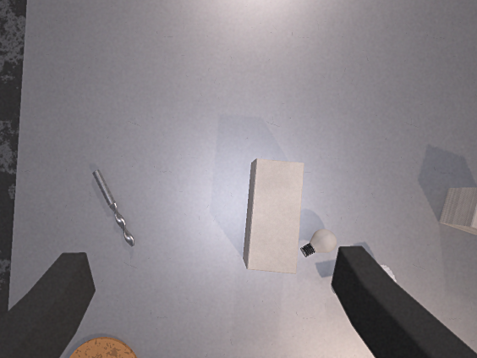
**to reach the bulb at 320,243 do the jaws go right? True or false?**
true

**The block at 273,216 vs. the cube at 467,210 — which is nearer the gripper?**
the block

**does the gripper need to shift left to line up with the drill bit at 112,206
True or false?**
true

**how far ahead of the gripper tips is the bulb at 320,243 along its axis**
16.2 centimetres

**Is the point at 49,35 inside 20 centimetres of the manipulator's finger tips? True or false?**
false

